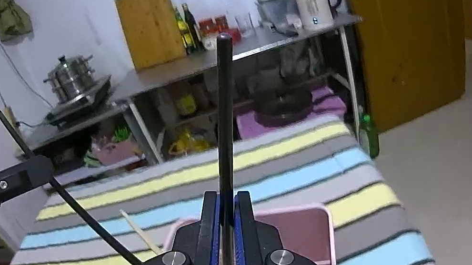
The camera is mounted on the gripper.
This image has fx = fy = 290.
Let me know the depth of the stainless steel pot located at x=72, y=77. roughly 52.0in
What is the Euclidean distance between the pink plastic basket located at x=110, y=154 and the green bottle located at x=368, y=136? roughly 50.6in
